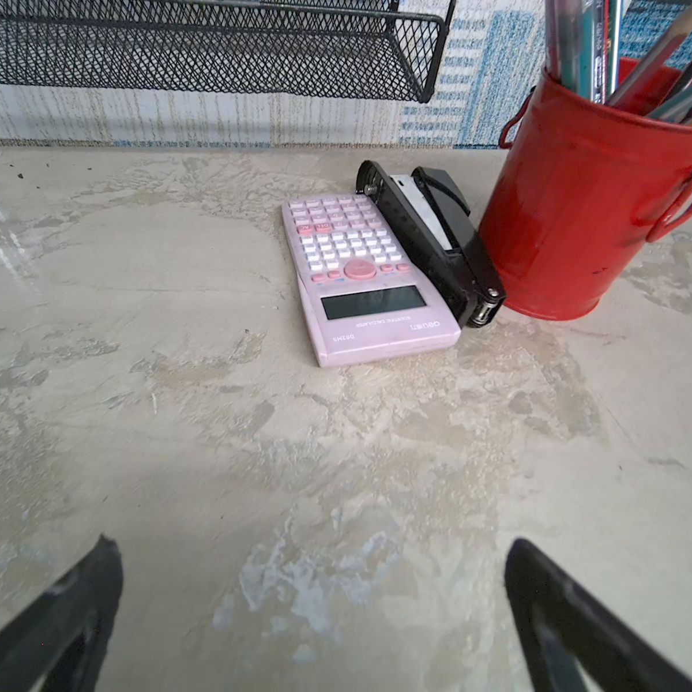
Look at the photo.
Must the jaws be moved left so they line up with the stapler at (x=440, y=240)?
no
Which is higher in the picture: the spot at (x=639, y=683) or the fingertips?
the fingertips
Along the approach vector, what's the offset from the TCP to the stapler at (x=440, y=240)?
19.2 centimetres
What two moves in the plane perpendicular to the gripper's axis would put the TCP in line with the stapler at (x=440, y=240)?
8.7 centimetres right; 2.5 centimetres up
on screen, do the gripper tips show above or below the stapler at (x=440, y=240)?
below
